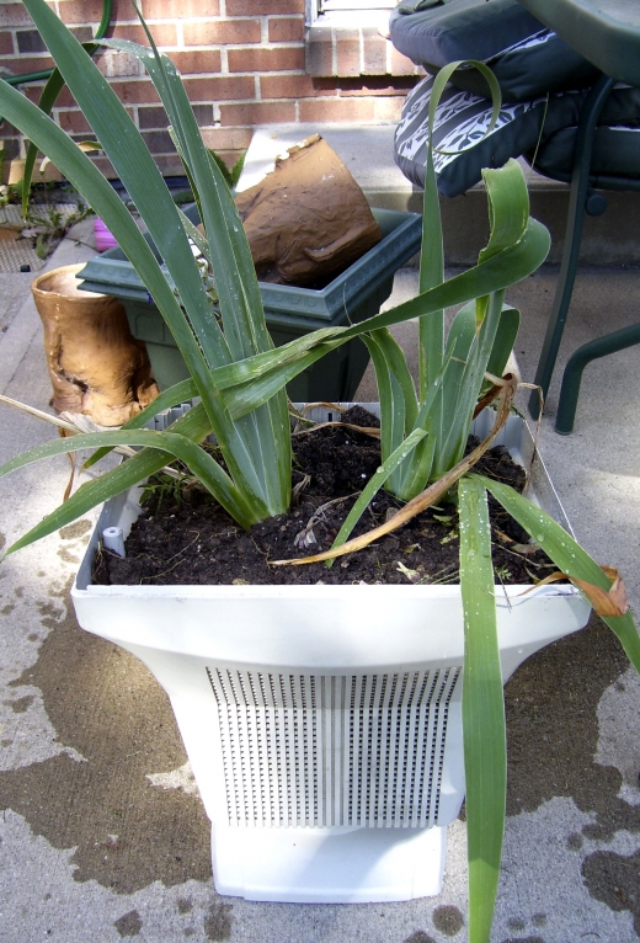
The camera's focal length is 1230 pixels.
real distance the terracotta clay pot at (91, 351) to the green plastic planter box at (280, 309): 36.2 centimeters.
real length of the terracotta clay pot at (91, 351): 21.9 centimeters.
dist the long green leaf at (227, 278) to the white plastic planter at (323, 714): 35.1 centimeters.
